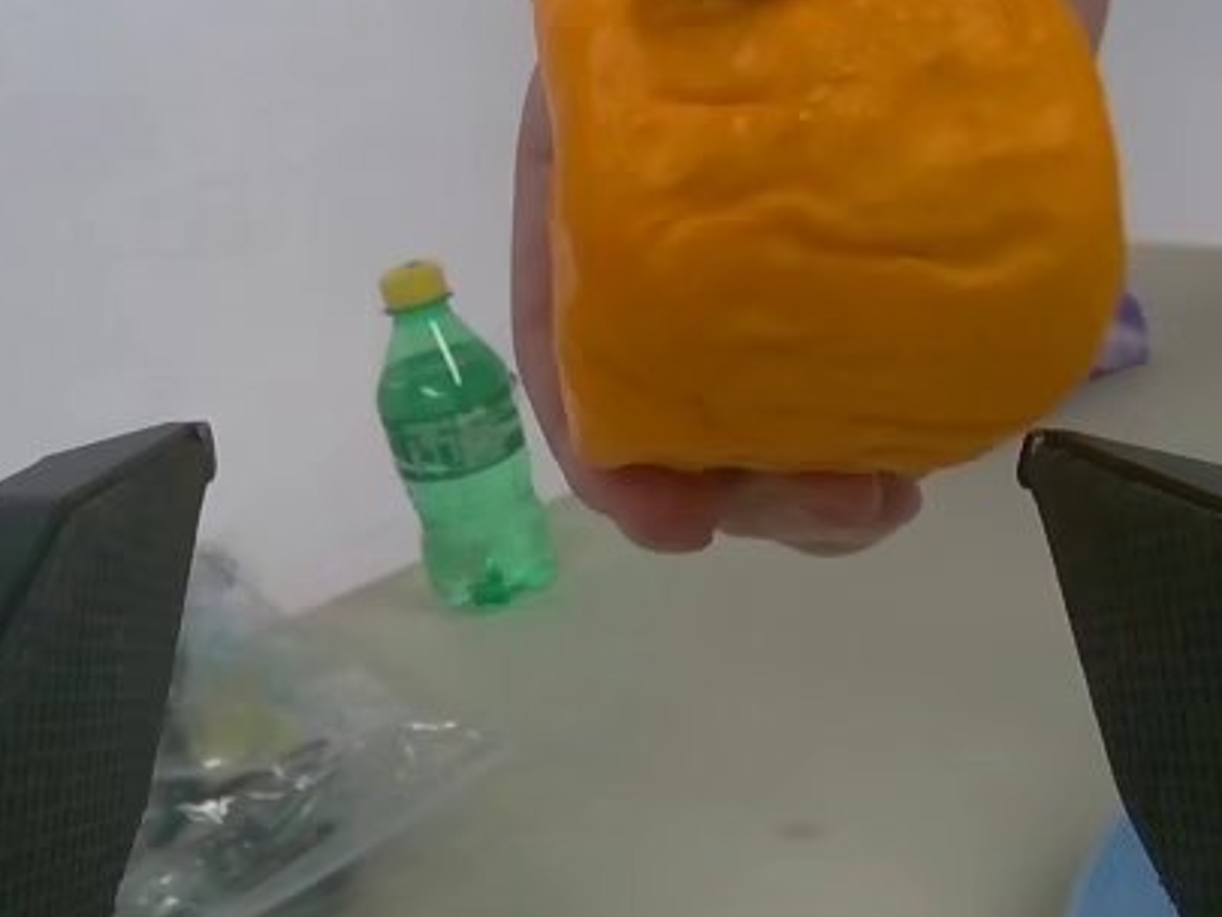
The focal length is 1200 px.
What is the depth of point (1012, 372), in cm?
11.0
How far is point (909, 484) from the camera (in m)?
0.141
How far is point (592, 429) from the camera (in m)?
0.124
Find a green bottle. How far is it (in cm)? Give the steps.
Pixel: (445, 393)
Edge pixels: (407, 267), (509, 602)
Apparent size = sqrt((509 - 407)**2 + (602 - 267)**2) = 350 px
Actual size ~ 16.5 cm
Distance = focal length * actual size / apparent size = 1200 * 16.5 / 350 = 56.6 cm
